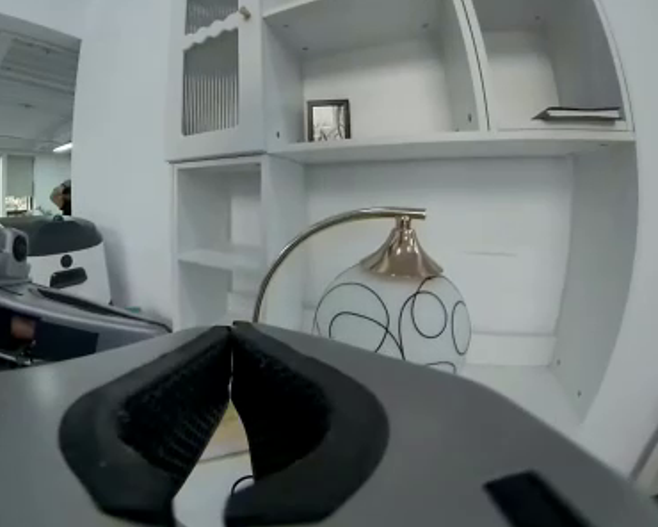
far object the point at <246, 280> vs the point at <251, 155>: The point at <246, 280>.
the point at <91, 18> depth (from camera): 32.9 inches.
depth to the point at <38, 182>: 119.2 inches.
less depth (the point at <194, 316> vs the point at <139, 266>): The point at <194, 316>.
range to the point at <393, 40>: 22.5 inches.
